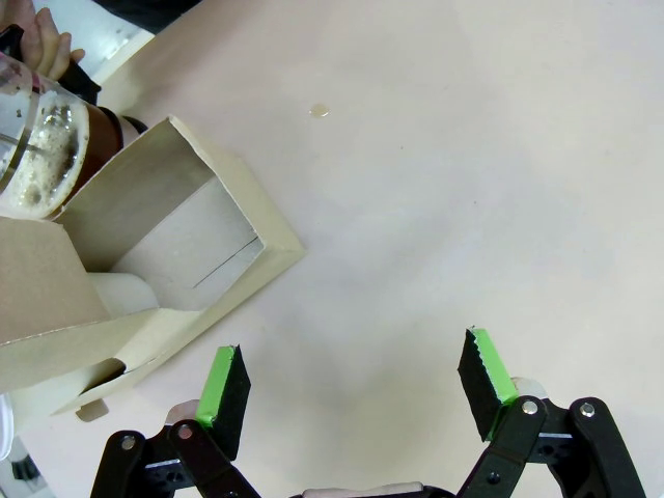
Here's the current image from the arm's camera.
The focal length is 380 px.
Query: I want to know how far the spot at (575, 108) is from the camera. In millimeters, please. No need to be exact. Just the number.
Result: 223
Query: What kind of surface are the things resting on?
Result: They are on a plain, pale, off-white surface that looks like a tabletop.
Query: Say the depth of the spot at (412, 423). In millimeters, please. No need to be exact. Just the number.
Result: 230
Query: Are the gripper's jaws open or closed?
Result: They are open.
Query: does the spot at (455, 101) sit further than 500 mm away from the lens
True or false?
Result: false
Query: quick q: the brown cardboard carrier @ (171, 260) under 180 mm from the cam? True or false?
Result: false
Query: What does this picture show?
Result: A black gripper with green-edged fingers reaches over a pale surface, with an open cardboard container and a clear cup of brown, frothy drink on the left and part of a person's hand in the top corner.
